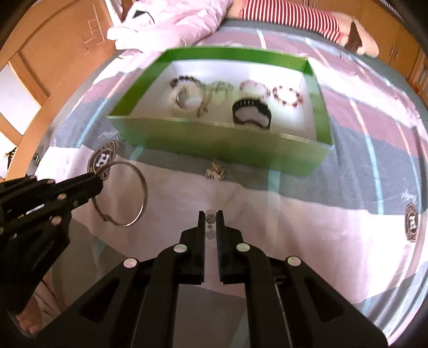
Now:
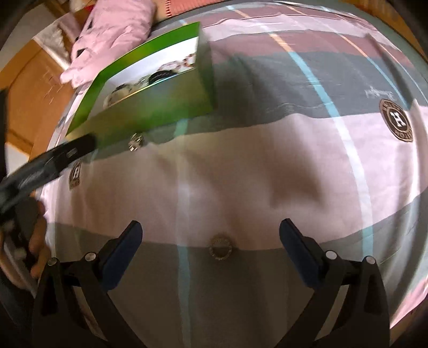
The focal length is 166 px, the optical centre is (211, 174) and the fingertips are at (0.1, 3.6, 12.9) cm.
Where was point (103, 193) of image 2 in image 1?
[149, 212]
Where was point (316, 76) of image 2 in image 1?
[378, 169]
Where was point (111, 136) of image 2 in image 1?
[173, 144]
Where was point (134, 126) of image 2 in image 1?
[213, 150]
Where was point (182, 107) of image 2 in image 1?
[279, 159]
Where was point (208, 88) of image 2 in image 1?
[317, 159]
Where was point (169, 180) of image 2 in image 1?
[255, 237]
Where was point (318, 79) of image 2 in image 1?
[378, 173]
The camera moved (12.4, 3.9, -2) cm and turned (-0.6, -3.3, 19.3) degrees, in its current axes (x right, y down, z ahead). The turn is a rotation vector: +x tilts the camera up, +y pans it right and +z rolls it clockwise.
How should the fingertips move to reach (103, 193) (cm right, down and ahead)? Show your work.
Same point in image 1: (149, 212)
Lens distortion: too large to triangulate
Depth by eye ≈ 21.8 cm
Right of the camera ≈ -16.8 cm
Down from the camera ≈ 2.9 cm
Offset = (right, down, depth) - fingertips = (-16.8, 2.9, 21.8) - (0.1, 3.6, 12.9) = (-16.9, -0.7, 8.9) cm
Between the fingers? no
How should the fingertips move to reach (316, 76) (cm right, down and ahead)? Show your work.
Same point in image 1: (378, 169)
Lens distortion: too large to triangulate
Depth by eye ≈ 17.5 cm
Right of the camera ≈ 15.4 cm
Down from the camera ≈ -14.5 cm
Offset = (right, down, depth) - fingertips = (15.4, -14.5, 17.5) - (0.1, 3.6, 12.9) = (15.3, -18.1, 4.6) cm
Between the fingers? no
